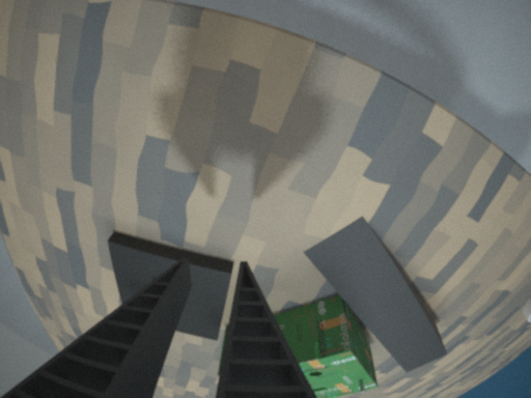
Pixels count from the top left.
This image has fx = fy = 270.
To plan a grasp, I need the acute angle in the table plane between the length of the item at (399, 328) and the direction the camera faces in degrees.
~46 degrees.
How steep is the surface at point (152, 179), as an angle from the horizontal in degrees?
~0 degrees.
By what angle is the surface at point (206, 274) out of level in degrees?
~1 degree.
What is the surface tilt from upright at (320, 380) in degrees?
~89 degrees.
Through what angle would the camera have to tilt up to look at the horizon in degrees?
~59 degrees.
